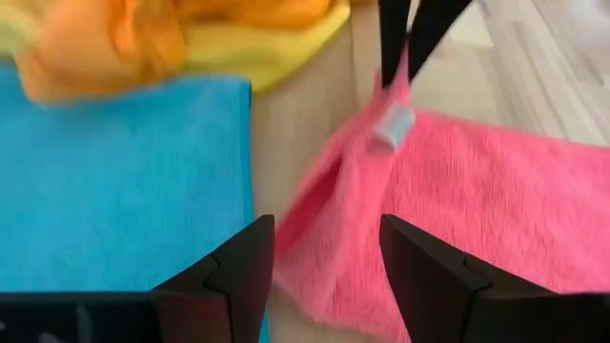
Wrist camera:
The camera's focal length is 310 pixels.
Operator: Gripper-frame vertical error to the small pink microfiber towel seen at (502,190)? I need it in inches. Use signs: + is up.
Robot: -1
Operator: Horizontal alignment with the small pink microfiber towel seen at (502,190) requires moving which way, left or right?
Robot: right
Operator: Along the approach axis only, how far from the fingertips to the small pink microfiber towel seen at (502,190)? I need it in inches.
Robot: 3
